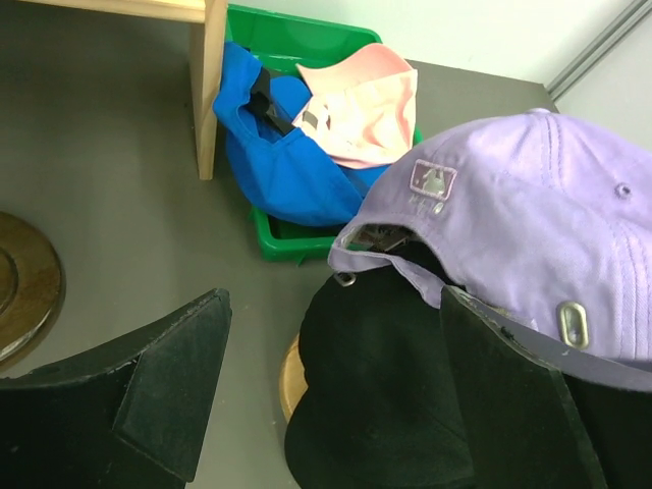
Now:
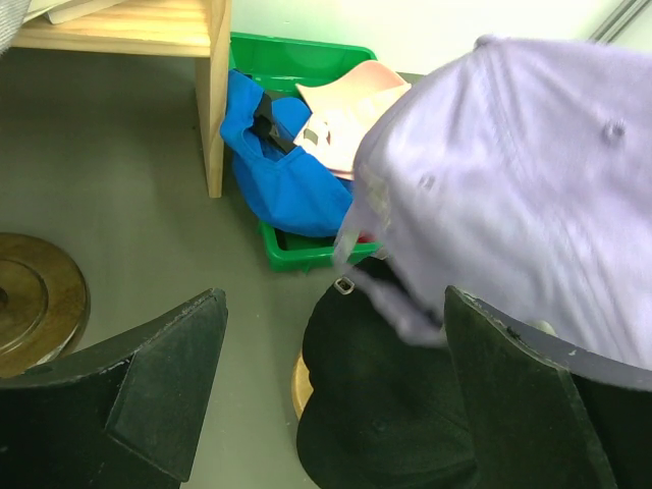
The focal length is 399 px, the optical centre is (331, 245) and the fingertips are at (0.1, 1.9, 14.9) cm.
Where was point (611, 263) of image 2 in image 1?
out of view
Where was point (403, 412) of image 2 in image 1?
[398, 418]
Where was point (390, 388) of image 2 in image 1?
[387, 391]
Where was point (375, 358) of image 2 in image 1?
[374, 356]
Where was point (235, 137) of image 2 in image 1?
[230, 114]
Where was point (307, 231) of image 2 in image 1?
[302, 220]
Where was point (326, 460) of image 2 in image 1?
[314, 463]
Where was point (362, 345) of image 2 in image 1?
[360, 343]
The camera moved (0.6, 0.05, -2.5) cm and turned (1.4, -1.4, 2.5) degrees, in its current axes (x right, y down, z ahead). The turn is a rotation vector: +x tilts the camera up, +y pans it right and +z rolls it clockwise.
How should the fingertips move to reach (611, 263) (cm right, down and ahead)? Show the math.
In image 1: out of view, so can't triangulate
Depth by eye: about 15.3 cm
Right of the camera: about 10.9 cm
Down from the camera: about 0.7 cm
From the fingertips = (right, down, depth) - fingertips = (10.9, 0.7, 15.3) - (0.1, 1.9, 14.9) = (10.8, -1.2, 0.4) cm
Between the fingers? no
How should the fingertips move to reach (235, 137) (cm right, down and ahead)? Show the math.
In image 1: (230, 114)
Lens distortion: small
Without the rotation = (230, 114) rotated by (-1.4, 1.4, -2.5) degrees = (236, 130)
Parallax in y = 130 - 137 = -7 px, too small to triangulate
Depth by eye: about 35.5 cm
Right of the camera = (x - centre x) * depth / focal length = (235 - 331) * 35.5 / 399 = -8.5 cm
Down from the camera = (y - centre y) * depth / focal length = (137 - 245) * 35.5 / 399 = -9.6 cm
From the fingertips = (right, down, depth) - fingertips = (-8.5, -9.6, 35.5) - (0.1, 1.9, 14.9) = (-8.6, -11.5, 20.6) cm
Between the fingers? no
